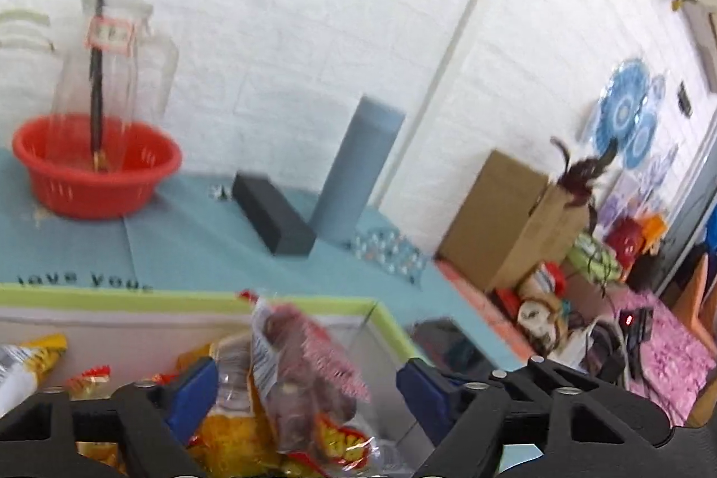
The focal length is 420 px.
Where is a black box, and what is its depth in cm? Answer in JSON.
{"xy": [272, 219], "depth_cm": 46.6}
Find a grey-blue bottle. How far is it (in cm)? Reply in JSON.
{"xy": [357, 171], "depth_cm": 50.2}
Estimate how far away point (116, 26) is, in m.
0.32
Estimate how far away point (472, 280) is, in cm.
80.9
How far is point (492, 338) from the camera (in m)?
0.48
